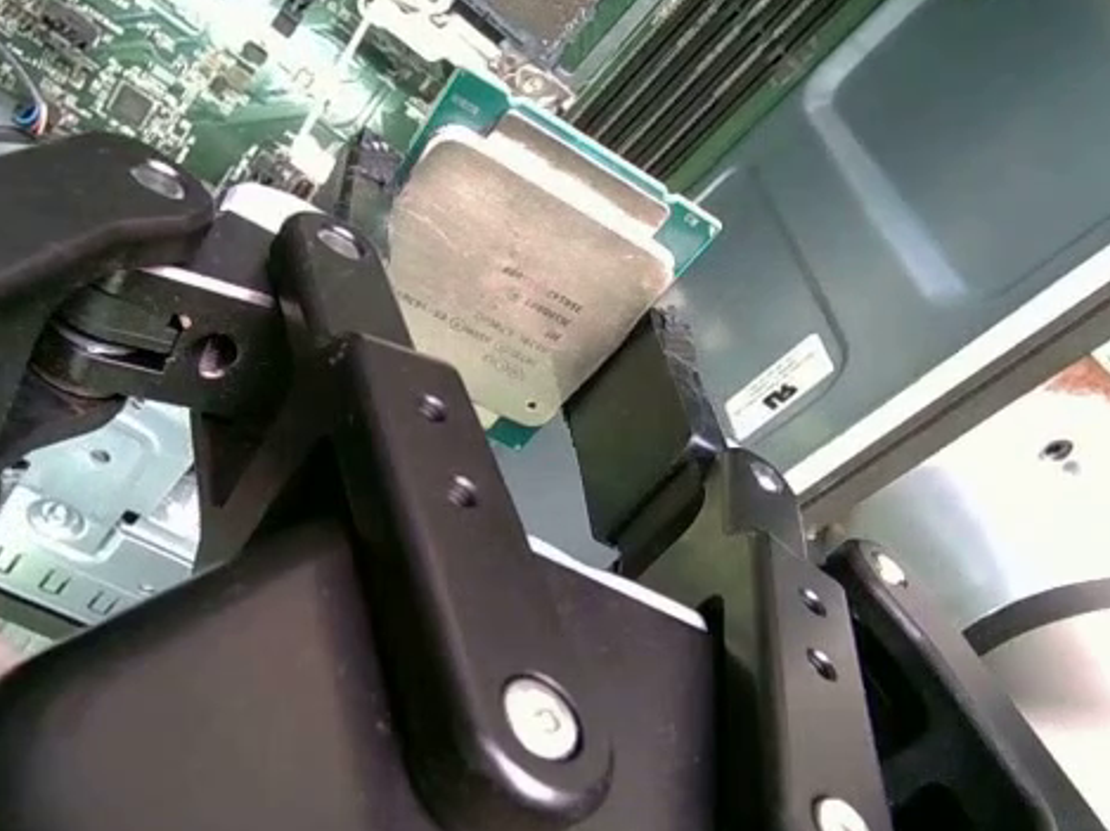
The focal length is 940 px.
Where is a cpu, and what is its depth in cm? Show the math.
Pixel: (514, 290)
Endpoints: (399, 189), (627, 333)
Apparent size = sqrt((627 - 399)^2 + (333 - 189)^2) = 270 px
True size: about 4.4 cm
Depth = focal length * true size / apparent size = 940 * 4.4 / 270 = 15.3 cm
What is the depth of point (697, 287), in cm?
29.0
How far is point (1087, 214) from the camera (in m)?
0.190
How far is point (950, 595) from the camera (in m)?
0.372
